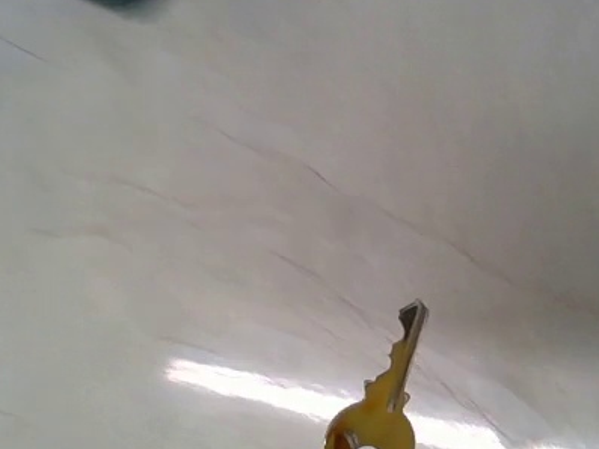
The image puts the table located at column 94, row 208 at a depth of 176 mm.
The camera sees the surface at column 347, row 77 at a depth of 146 mm.
The distance from the camera to the surface at column 549, row 377 comes out to 134 mm.
The surface at column 549, row 377 lies at a distance from the table located at column 94, row 208 of about 132 mm.
The segment joining the surface at column 347, row 77 and the surface at column 350, row 166 has a length of 21 mm.
The distance between the lens and the surface at column 350, row 166 is 147 mm.
In camera coordinates, the surface at column 590, row 261 has a depth of 129 mm.
